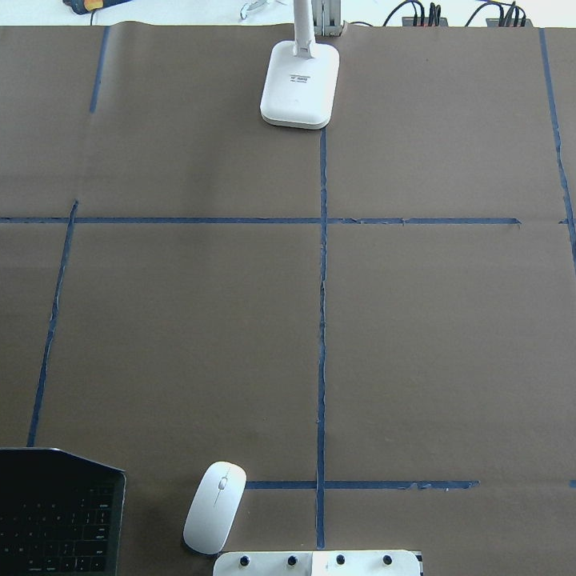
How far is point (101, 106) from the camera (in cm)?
97.3
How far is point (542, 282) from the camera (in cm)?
86.0
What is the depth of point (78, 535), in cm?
72.2
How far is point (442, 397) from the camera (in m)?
0.796
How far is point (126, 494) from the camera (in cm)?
74.7
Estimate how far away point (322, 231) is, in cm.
89.0
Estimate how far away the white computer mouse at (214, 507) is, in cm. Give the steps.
Opposite edges: (193, 500), (235, 514)
Physical span: about 5.7 cm
Span in the image = sqrt((235 - 193)^2 + (514 - 500)^2) = 44 px
Focal length: about 560 px
Depth = focal length * physical span / span in the image = 560 * 5.7 / 44 = 72.5 cm
